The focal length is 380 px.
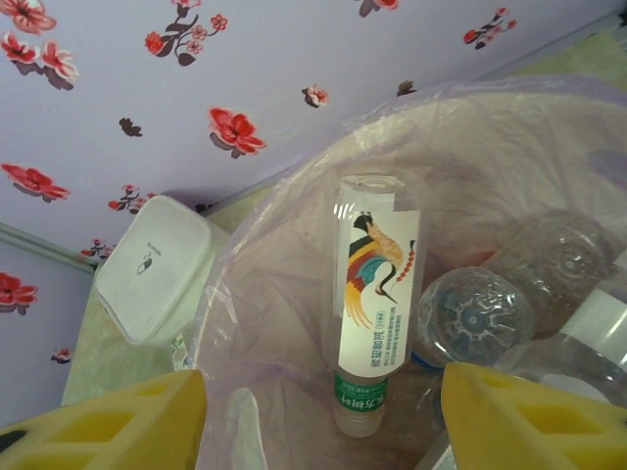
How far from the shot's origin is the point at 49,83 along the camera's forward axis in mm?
566

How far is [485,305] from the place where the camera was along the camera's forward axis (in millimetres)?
227

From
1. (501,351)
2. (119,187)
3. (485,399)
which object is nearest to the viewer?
(485,399)

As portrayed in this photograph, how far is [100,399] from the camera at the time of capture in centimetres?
7.5

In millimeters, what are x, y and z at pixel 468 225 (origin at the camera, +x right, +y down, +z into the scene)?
(117, -8, 292)

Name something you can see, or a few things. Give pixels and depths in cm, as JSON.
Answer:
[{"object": "bird-labelled bottle", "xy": [377, 294], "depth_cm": 22.7}]

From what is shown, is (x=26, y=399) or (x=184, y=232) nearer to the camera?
(x=184, y=232)

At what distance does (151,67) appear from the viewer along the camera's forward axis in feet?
1.811

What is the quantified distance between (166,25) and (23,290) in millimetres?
711

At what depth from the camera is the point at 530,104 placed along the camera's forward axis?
0.182 metres

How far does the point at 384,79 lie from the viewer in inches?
23.18

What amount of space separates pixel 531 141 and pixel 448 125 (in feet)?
0.142

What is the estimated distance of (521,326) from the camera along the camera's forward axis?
0.218 m

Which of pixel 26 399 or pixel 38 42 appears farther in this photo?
pixel 26 399

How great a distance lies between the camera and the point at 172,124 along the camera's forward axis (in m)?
0.642

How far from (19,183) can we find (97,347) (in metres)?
0.364

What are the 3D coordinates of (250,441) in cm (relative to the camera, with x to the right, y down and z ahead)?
(-3.9, 12.1, 22.3)

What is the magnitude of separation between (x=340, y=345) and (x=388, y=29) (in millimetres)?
460
